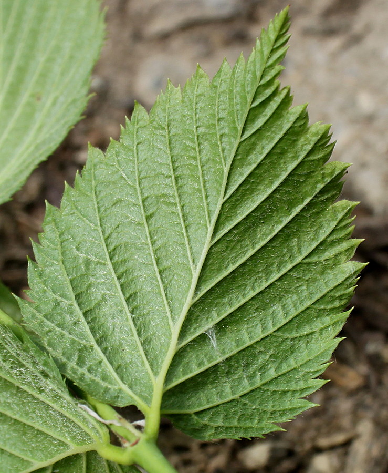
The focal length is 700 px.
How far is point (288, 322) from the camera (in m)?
0.122
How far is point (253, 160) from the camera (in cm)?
12.1
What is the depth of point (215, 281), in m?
0.123
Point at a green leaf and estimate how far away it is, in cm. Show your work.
Position in the image: (201, 256)
Edge pixels: (148, 432), (286, 13)
Span in pixels = sqrt((286 - 148)^2 + (432 - 13)^2) = 441 px
True span: about 7.7 cm
Distance = focal length * true span / span in pixels = 700 * 7.7 / 441 = 12.2 cm
